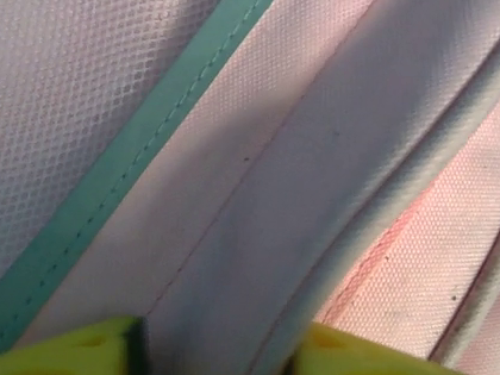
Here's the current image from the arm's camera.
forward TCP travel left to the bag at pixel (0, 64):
2 centimetres
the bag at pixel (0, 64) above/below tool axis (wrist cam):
up 5 centimetres
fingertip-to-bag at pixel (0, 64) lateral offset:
left 4 centimetres
